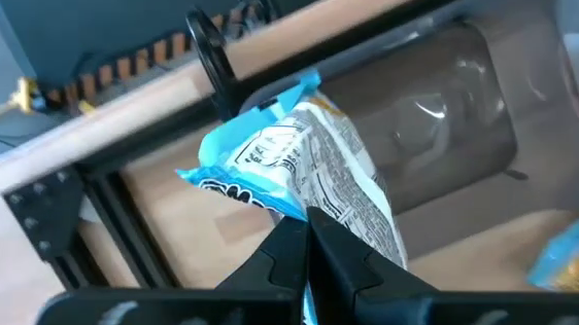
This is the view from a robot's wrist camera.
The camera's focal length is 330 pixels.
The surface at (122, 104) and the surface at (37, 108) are 42 inches apart.
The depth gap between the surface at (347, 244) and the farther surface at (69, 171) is 6 inches.
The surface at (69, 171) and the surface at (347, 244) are 9 inches apart.
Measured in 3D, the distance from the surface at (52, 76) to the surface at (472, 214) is 48 inches.
